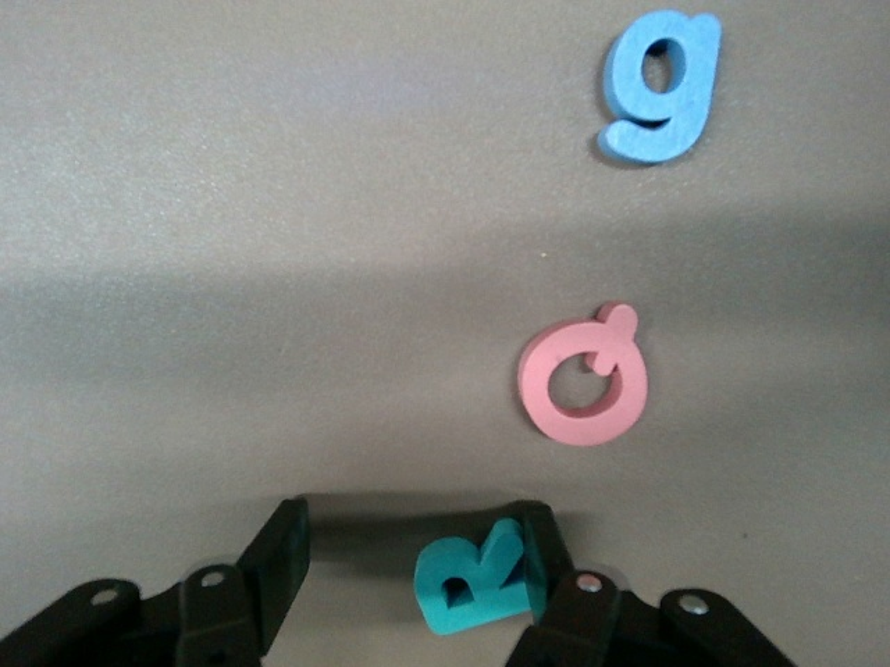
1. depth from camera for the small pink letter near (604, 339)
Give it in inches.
Approximately 5.3 in.
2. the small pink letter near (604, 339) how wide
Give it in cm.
Somewhere near 3.2 cm.
